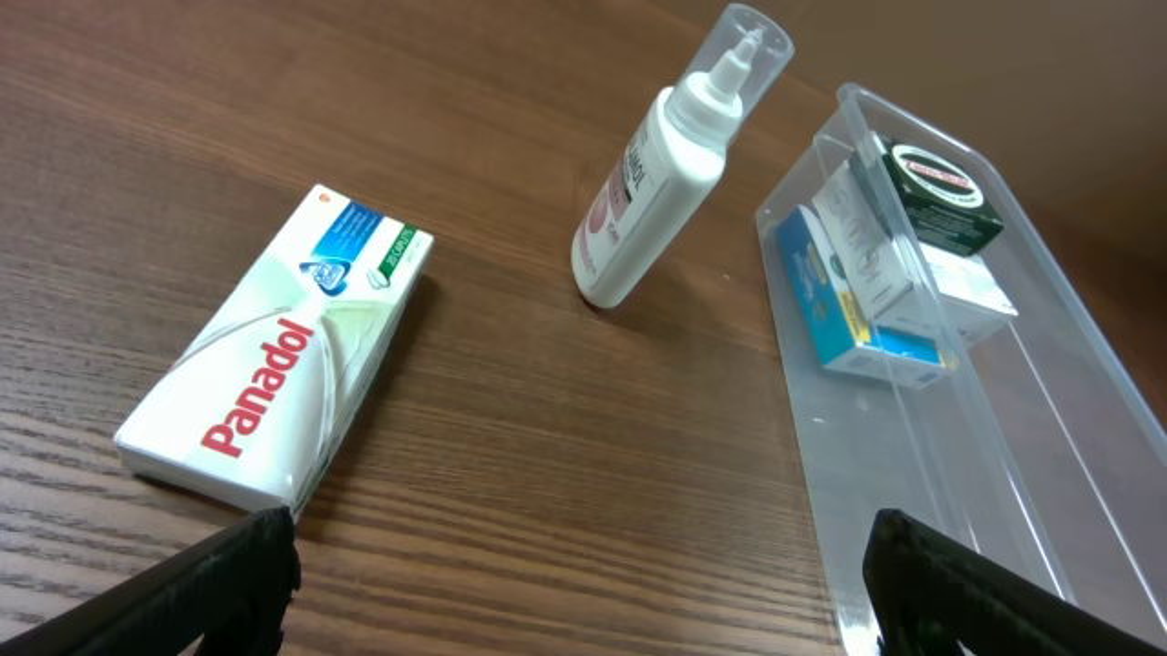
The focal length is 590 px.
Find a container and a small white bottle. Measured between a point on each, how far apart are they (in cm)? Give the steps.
Container: at (970, 449), depth ≈ 21.4 cm
Small white bottle: at (666, 174), depth ≈ 23.3 cm
Offset in the image plane ≈ 15.1 cm
Depth offset = 23.3 − 21.4 = 1.9 cm
Total distance = √(offset in the image plane² + depth offset²) = √(15.1² + 1.9²) = 15.2 cm
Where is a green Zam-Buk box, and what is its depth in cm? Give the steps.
Position in the image: (954, 217)
Opposite edges: (901, 144), (976, 252)
Size in the image = √((976 − 901)² + (252 − 144)²) = 131 px
Actual size ≈ 7.4 cm
Depth = focal length × actual size / size in the image = 590 × 7.4 / 131 = 33.3 cm
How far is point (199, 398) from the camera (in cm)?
17.6
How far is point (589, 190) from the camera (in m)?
0.351
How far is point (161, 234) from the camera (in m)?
0.223
